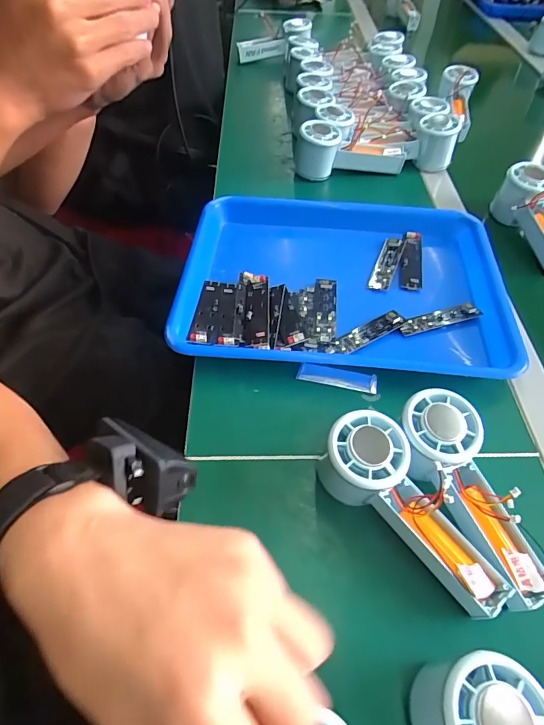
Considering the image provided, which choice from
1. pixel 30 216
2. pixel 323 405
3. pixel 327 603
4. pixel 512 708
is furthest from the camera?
pixel 30 216

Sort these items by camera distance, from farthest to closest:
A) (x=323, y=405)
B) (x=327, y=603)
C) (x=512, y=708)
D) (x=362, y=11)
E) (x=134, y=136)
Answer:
(x=362, y=11), (x=134, y=136), (x=323, y=405), (x=327, y=603), (x=512, y=708)

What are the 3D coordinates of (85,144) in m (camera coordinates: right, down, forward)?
(-0.268, -0.313, 0.621)

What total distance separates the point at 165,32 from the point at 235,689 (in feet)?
1.67

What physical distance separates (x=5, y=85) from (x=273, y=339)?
296 millimetres

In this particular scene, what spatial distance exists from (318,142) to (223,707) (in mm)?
587

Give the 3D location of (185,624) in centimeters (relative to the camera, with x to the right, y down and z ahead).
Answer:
(-3.1, 9.5, 15.6)

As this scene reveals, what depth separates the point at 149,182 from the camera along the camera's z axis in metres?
0.70

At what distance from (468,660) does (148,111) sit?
74.2cm

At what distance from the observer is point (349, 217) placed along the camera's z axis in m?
0.54

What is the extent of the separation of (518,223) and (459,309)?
20.6cm

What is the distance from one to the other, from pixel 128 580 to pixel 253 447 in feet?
0.66

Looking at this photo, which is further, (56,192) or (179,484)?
(56,192)

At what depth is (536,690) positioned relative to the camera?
0.734ft

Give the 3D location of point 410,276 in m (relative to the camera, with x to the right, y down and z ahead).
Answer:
(0.154, -0.096, 0.483)

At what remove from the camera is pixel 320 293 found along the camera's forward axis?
1.528 feet

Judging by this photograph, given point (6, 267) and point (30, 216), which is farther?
point (30, 216)

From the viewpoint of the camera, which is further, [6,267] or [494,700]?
[6,267]

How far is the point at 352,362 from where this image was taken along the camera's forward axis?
0.41m

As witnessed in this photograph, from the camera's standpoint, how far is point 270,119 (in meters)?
0.73

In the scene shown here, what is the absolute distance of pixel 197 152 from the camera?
698 mm

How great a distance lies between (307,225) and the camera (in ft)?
1.80

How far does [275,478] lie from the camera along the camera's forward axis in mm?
351
